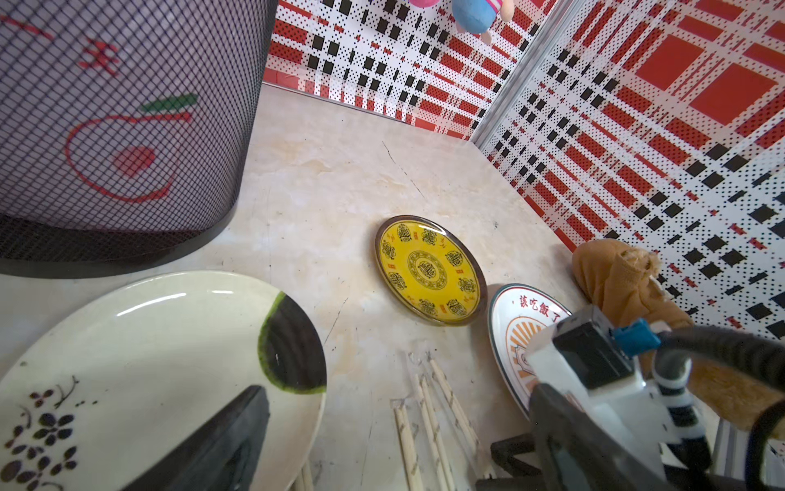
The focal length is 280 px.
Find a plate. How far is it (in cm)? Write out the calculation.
Pixel: (431, 273)
Edge pixels: (388, 219), (470, 320)
Size in pixels = √((470 - 388)² + (320 - 219)²) = 130 px
Real size ≈ 14.6 cm
Distance from the camera = focal length × real size / size in pixels = 280 × 14.6 / 130 = 31.4 cm
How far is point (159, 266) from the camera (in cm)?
20.7
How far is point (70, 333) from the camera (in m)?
0.149
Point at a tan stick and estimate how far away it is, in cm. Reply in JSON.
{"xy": [421, 393], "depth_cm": 23.4}
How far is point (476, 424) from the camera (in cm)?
23.8
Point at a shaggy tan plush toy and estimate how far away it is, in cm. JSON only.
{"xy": [614, 270], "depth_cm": 41.1}
